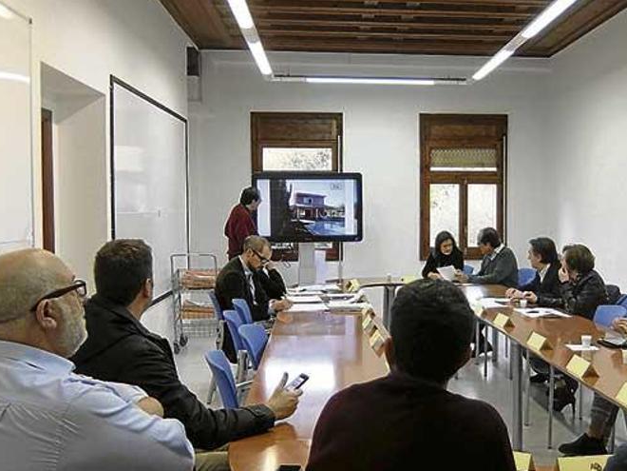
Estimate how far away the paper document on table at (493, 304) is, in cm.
571.5
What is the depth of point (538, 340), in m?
3.95
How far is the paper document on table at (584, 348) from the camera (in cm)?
380.7
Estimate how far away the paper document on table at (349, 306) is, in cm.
535.5
